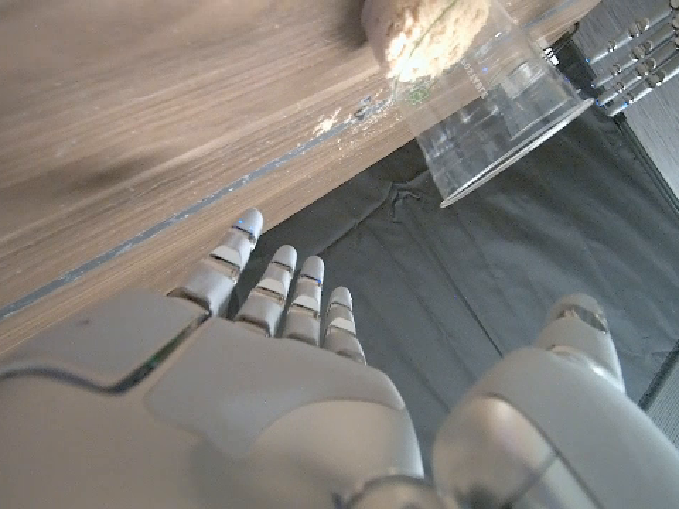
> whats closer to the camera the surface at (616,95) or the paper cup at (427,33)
The paper cup at (427,33)
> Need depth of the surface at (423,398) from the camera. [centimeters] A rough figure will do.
Approx. 62 centimeters
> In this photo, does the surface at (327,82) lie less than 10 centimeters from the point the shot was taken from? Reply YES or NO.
NO
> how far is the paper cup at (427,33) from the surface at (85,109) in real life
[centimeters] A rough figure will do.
Approx. 17 centimeters
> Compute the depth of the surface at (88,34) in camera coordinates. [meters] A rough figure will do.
Approx. 0.11 meters
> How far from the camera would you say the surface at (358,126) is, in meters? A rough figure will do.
Approx. 0.39 meters
